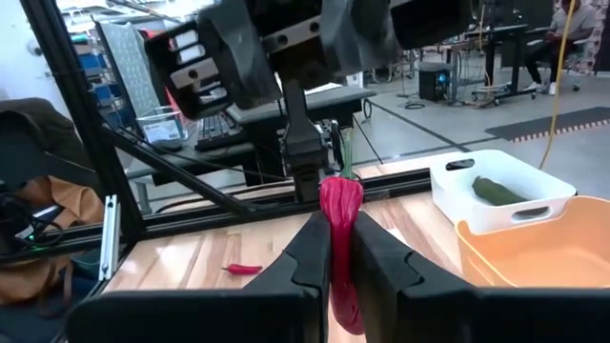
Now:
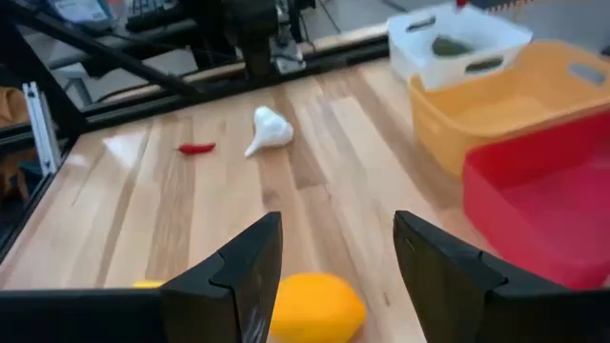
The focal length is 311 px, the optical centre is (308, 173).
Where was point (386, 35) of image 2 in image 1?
[427, 172]
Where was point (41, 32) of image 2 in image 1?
[134, 156]
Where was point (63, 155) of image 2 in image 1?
[120, 261]
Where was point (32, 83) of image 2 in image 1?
[114, 195]
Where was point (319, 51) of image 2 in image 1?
[364, 182]
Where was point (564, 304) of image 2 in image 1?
on the gripper
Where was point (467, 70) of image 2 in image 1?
[513, 217]
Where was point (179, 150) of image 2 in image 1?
[227, 269]
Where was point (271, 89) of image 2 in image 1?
[317, 214]
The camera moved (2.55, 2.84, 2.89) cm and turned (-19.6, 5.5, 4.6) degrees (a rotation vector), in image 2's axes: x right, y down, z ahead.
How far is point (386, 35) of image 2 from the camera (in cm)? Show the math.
Same point in image 1: (427, 172)
Lens distortion: small
With the camera's turn undone = (427, 172) rotated by (19.6, -5.5, -4.6) degrees = (395, 54)
Parallax in y = 54 - 35 = 19 px
Pixels from centre = 54 - 173 = -119 px
Depth = (focal length · move down - pixels from centre · move ahead) / parallax = (311 · 2.84 - (-119) · 2.89) / 19 = (883.24 - (-343.91)) / 19 = 1227.15 / 19 = 64.6 cm
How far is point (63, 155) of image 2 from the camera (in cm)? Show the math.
Same point in image 1: (120, 261)
Lens distortion: small
With the camera's turn undone = (120, 261) rotated by (19.6, -5.5, -4.6) degrees = (90, 171)
Parallax in x = 90 - 63 = 27 px
Pixels from centre = 90 - 308 = -218 px
Depth = (focal length · move right - pixels from centre · move ahead) / parallax = (311 · 2.55 - (-218) · 2.89) / 27 = (793.05 - (-630.02)) / 27 = 1423.07 / 27 = 52.7 cm
